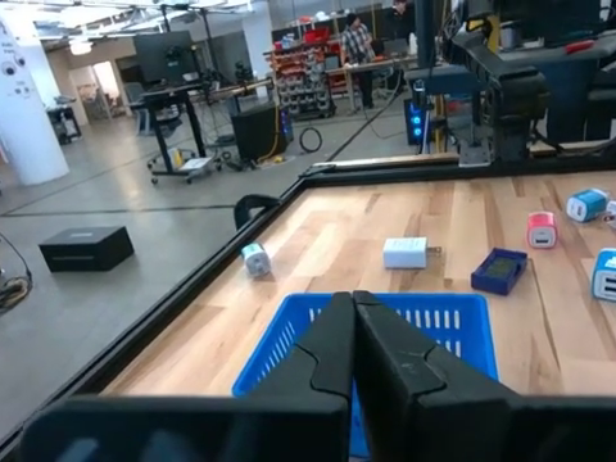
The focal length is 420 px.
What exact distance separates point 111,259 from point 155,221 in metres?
0.726

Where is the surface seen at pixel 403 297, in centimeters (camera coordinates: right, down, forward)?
(7.3, 5.0, 31.4)

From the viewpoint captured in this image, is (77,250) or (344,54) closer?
(77,250)

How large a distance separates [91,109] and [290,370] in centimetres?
594.9

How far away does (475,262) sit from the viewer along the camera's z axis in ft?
1.478

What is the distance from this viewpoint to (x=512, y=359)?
31.1 centimetres

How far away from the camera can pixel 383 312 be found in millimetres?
90

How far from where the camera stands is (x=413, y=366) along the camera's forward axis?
0.066m

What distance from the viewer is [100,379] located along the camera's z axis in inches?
14.51

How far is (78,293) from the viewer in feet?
8.060

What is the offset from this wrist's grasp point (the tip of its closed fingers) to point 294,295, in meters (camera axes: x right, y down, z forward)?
(-0.023, 0.033, 0.230)

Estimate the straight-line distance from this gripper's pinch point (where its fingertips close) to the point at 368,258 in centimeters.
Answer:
40.1

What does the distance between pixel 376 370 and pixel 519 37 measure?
4.230 ft

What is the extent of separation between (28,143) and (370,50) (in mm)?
3871

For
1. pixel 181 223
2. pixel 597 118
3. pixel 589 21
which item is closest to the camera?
pixel 597 118

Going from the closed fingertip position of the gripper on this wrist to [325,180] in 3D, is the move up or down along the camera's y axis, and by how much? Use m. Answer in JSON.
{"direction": "up", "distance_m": 0.117}

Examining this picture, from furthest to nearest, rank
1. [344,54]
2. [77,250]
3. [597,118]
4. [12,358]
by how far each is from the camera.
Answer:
[344,54], [77,250], [12,358], [597,118]

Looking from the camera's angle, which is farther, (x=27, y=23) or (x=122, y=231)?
(x=27, y=23)

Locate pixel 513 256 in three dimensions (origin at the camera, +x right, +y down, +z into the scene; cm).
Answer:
(21.0, 2.6, 41.8)

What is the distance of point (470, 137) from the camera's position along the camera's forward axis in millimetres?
772

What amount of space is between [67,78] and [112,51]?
633mm

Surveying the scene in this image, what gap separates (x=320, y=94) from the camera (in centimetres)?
479.7

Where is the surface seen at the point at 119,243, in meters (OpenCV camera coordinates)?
(-1.271, 0.083, 2.821)

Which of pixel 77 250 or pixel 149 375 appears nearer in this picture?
pixel 149 375

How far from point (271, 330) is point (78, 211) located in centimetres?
432.1

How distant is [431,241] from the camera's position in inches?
20.27

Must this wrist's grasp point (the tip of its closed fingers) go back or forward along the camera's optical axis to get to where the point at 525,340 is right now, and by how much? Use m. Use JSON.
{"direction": "forward", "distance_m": 0.218}
